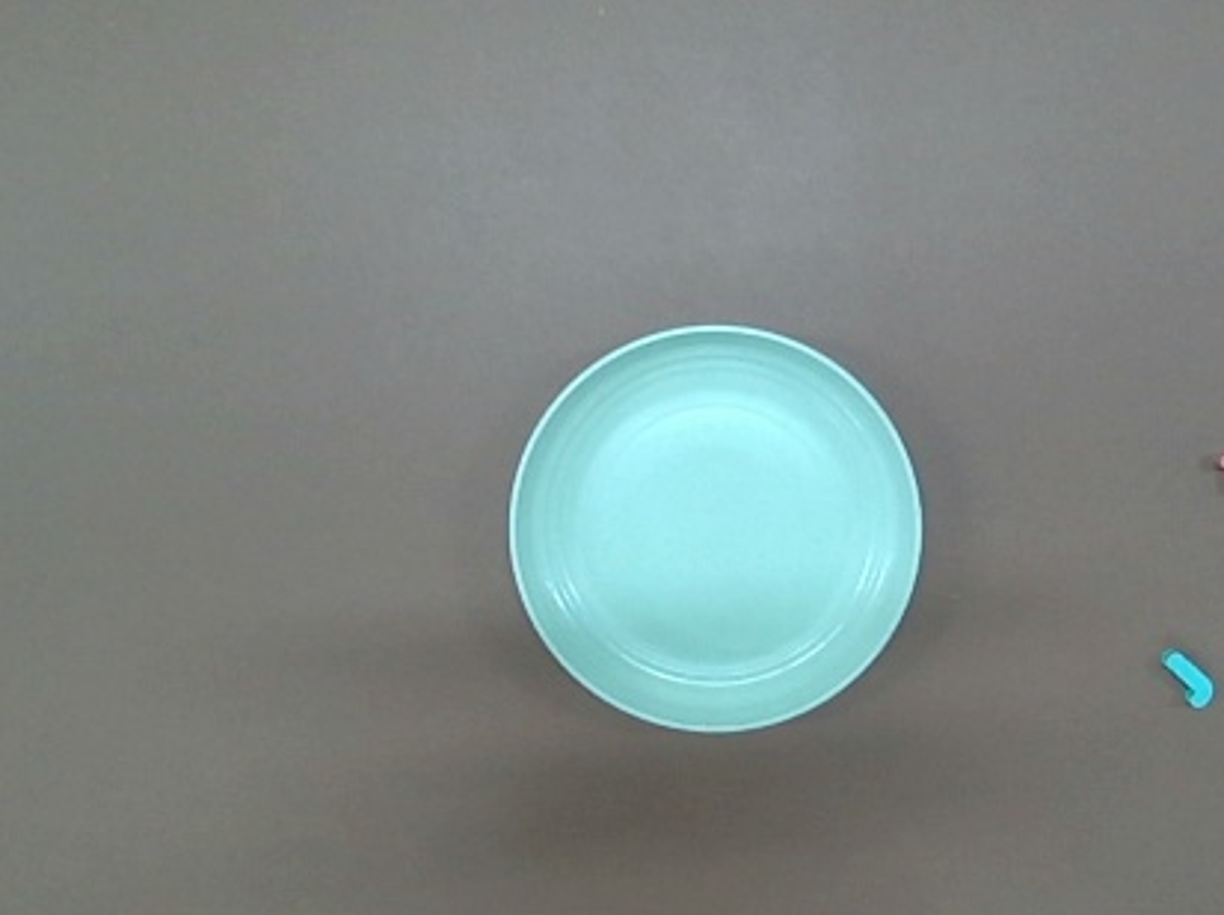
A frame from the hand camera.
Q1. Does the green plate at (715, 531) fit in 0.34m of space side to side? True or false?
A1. True

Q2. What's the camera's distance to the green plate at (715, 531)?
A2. About 57.3cm from the camera.

